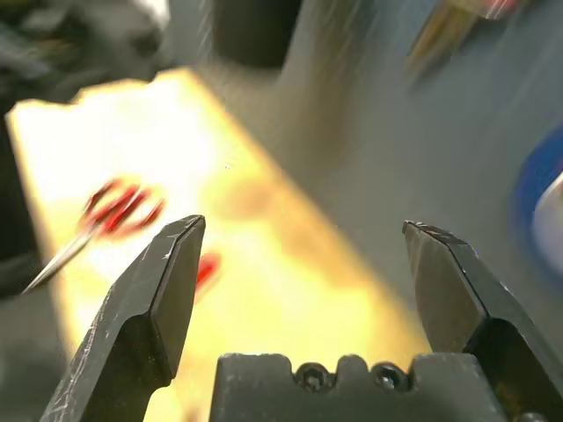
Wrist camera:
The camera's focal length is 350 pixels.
What is the depth value of point <280, 243>? 0.425 metres.
What is the depth value of point <260, 317>? 0.360 metres.
What is the depth value of point <275, 260>? 0.409 metres.
What is the depth value of point <543, 112>? 0.194 metres.
What is the depth value of point <89, 234>? 0.405 metres.
